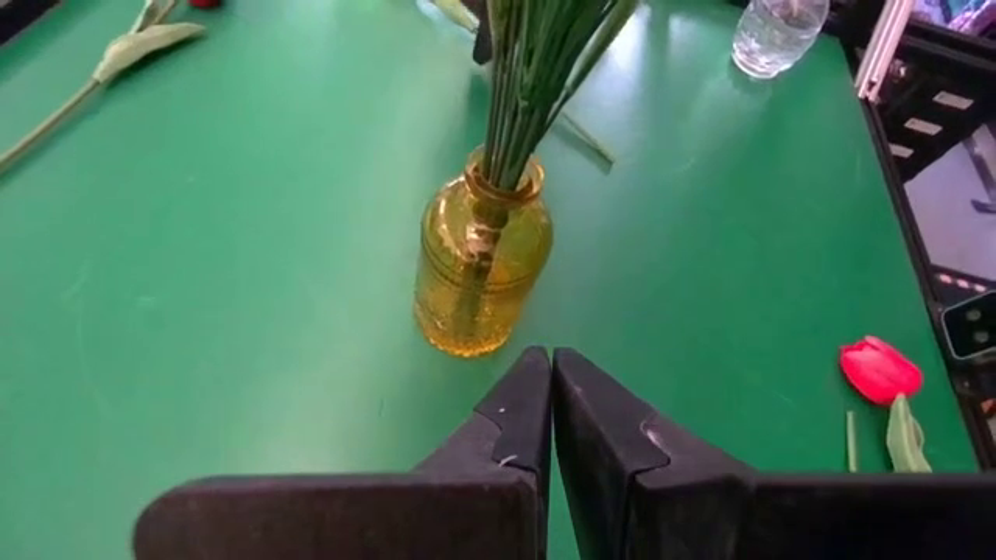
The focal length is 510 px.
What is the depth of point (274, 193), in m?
0.335
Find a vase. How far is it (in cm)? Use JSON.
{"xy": [486, 224], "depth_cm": 22.4}
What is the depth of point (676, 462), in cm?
6.0
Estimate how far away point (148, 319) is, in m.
0.276
